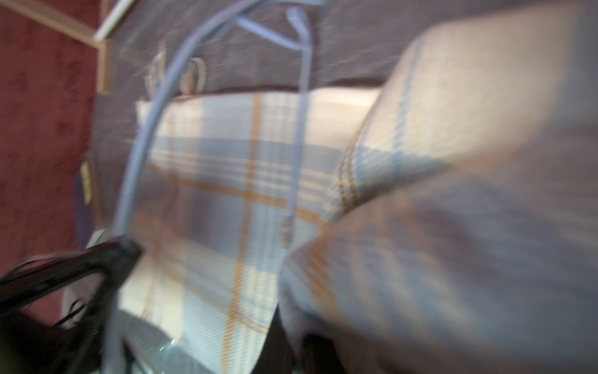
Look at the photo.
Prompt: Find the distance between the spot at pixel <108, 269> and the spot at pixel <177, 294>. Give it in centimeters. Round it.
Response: 15

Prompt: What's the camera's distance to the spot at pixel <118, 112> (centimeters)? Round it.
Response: 42

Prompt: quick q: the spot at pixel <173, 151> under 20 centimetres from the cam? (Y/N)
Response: N

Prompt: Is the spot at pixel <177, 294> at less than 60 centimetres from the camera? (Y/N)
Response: Y

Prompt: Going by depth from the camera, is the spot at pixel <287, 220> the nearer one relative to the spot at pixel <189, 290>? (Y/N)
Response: Y

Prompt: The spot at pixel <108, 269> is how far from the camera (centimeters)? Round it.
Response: 11

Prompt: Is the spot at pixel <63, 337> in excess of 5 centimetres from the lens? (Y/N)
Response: Y

